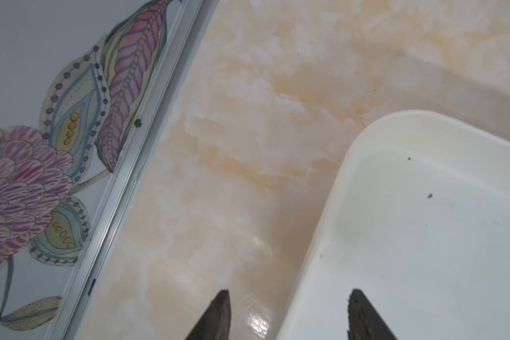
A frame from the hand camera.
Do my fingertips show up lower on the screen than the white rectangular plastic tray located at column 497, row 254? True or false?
True.
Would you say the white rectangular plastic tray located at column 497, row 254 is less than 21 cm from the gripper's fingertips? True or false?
True.
